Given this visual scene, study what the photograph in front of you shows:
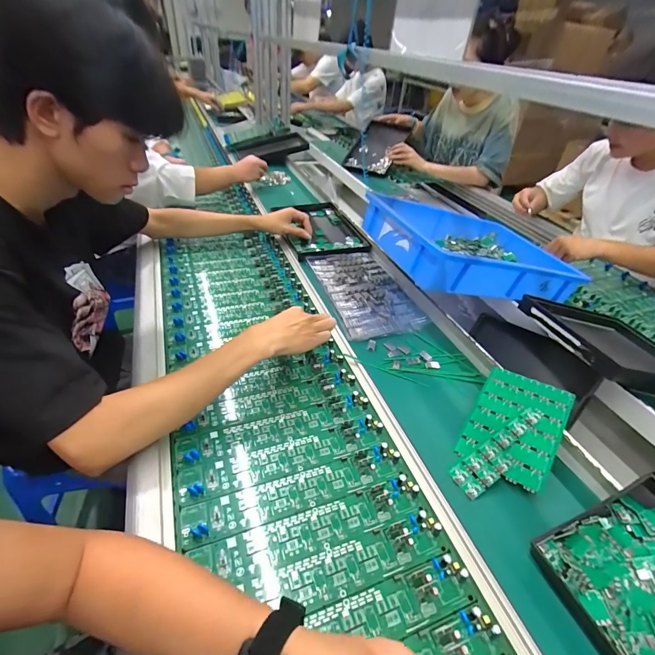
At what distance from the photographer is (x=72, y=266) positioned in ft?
2.25

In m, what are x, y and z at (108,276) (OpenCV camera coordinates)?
(-0.822, -0.192, 1.353)

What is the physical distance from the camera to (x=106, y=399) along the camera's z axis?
0.44m

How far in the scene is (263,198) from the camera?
5.040 ft

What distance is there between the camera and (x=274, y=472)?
0.48 meters

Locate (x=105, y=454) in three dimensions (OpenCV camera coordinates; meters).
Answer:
(-0.263, 0.151, 0.427)

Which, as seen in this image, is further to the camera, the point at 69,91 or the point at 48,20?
the point at 69,91

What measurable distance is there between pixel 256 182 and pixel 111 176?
1.10 m

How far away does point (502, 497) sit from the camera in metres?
0.46

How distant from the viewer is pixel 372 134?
1960mm

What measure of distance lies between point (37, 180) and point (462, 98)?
5.415 feet

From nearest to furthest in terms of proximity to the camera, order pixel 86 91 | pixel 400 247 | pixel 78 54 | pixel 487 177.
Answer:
pixel 78 54 < pixel 86 91 < pixel 400 247 < pixel 487 177

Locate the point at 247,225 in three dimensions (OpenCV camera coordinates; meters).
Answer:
(-0.232, -0.296, 1.048)

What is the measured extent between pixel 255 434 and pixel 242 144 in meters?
2.40

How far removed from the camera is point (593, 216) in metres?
1.17

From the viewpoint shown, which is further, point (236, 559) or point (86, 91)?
point (86, 91)

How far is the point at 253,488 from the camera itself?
0.46 m

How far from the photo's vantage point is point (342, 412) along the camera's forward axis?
0.57 m

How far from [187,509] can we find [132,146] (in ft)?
1.81

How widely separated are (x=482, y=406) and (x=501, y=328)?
0.799 feet

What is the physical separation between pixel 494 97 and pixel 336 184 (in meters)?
0.76

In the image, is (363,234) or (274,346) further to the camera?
(363,234)

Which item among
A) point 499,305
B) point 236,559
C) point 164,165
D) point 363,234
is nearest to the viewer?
point 236,559
